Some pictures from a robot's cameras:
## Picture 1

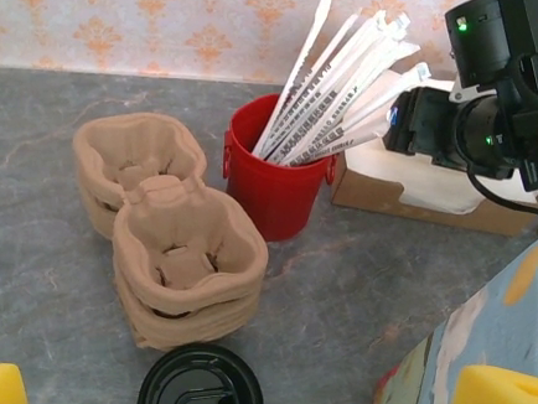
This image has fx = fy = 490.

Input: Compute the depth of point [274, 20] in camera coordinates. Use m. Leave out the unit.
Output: 0.611
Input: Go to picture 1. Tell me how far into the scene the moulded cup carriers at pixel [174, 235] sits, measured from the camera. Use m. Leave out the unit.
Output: 0.395
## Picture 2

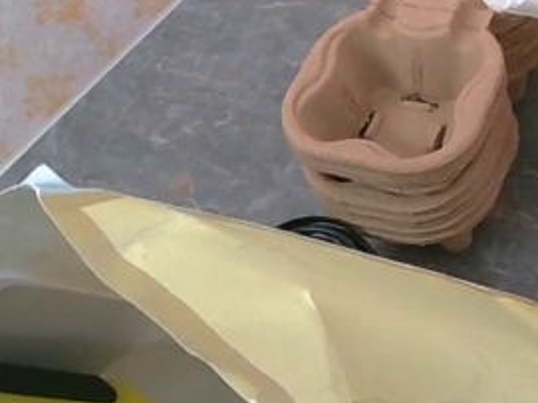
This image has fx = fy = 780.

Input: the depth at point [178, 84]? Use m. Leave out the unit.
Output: 0.657
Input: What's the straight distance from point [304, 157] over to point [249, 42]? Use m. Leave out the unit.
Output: 0.277
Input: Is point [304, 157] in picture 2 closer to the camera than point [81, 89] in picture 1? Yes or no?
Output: Yes.
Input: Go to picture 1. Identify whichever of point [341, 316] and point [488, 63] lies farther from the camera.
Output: point [341, 316]
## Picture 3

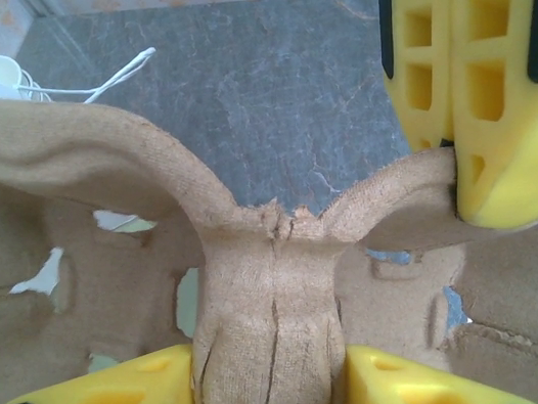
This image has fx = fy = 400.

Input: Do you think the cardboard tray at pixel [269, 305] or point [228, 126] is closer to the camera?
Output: cardboard tray at pixel [269, 305]
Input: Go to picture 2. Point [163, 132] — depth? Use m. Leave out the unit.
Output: 0.634
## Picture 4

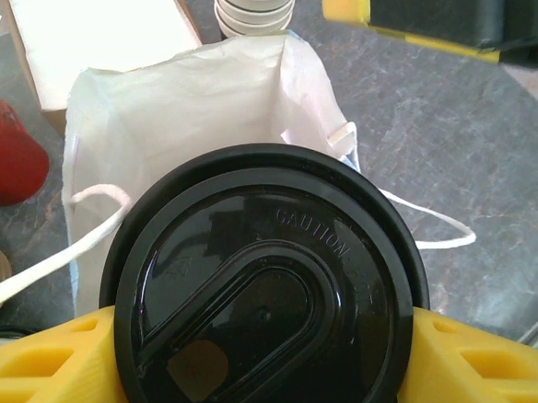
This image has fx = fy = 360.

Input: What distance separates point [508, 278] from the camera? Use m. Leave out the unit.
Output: 0.444
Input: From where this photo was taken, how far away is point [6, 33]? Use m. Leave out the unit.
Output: 0.490
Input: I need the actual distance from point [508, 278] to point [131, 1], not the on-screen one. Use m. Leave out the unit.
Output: 0.600
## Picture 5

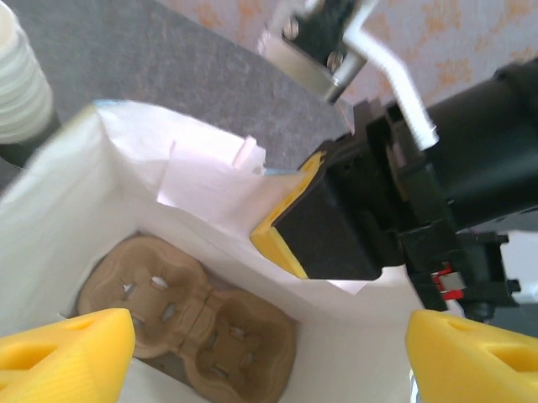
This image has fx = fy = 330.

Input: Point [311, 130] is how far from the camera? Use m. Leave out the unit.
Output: 0.533
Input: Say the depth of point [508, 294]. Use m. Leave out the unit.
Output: 0.311
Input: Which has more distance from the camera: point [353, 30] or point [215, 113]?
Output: point [215, 113]
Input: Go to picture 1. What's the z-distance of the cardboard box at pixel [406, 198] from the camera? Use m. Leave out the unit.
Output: 0.515
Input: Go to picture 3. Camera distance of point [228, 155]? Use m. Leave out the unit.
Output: 0.529
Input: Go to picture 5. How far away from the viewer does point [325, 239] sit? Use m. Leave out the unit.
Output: 0.153
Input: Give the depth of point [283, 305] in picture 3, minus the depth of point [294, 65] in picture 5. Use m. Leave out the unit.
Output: -0.046
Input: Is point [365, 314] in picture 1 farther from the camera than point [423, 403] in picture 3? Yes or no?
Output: Yes.
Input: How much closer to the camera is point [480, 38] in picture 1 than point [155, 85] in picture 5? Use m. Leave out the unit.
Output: 0.154
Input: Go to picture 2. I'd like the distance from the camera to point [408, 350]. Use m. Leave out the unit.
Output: 0.113
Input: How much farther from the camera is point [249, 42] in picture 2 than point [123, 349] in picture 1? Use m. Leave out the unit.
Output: 0.230
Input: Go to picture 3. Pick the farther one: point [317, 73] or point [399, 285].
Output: point [317, 73]
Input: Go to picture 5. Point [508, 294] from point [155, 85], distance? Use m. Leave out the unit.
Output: 0.513
